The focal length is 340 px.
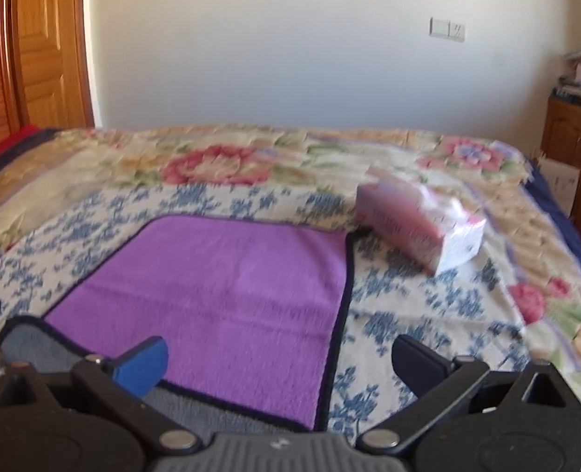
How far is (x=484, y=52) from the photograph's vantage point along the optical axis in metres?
1.308

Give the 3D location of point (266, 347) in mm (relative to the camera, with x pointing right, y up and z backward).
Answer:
(-20, -94, -279)

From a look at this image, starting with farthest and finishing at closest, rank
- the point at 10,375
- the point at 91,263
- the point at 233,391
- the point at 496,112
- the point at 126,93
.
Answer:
1. the point at 126,93
2. the point at 496,112
3. the point at 91,263
4. the point at 233,391
5. the point at 10,375

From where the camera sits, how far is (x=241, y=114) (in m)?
1.728

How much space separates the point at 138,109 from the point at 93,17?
0.704 m

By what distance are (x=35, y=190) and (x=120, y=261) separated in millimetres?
476

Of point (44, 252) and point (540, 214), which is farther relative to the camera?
point (540, 214)

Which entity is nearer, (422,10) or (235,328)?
(235,328)

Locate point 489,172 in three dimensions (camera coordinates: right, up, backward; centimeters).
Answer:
(49.7, 16.5, -75.0)

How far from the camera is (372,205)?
0.447 m

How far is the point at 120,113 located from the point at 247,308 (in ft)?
6.530

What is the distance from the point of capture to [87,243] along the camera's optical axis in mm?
434

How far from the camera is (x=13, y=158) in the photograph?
0.724 metres

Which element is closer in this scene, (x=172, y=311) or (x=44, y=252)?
(x=172, y=311)

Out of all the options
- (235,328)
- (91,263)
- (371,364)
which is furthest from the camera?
(91,263)

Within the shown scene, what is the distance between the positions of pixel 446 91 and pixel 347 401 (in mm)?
1647

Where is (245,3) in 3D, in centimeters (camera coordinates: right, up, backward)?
(-21.5, 116.0, -142.0)

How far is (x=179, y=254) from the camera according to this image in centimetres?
40.2

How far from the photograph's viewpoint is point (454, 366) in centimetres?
8.7

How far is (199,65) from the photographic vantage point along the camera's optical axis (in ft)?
5.324

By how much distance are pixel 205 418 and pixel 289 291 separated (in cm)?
16.1

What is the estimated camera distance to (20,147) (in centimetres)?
77.8

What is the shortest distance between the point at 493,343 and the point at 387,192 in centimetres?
23.0
